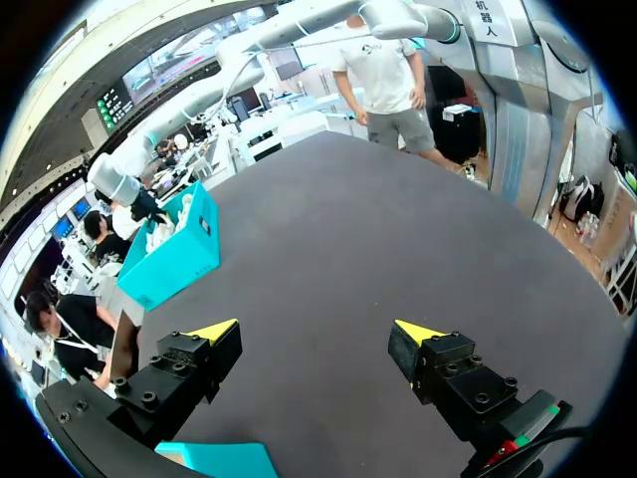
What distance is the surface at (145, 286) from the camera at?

41.2 centimetres

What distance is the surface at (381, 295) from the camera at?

30.9 centimetres

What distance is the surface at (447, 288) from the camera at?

27.4 centimetres

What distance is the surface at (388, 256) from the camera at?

35.5 centimetres

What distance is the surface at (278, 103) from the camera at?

552.1 centimetres

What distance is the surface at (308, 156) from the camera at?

80.5 centimetres

